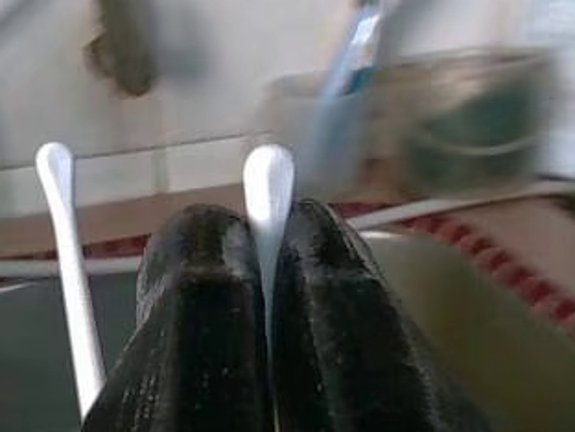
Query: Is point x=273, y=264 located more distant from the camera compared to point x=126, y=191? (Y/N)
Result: N
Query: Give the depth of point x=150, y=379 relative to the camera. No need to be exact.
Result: about 6 centimeters
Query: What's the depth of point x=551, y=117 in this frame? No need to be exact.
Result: about 56 centimeters
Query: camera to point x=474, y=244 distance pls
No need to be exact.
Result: about 49 centimeters
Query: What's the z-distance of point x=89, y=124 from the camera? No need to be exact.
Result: about 52 centimeters
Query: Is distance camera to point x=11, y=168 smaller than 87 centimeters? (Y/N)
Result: Y
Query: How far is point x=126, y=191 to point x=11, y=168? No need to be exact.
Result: about 8 centimeters
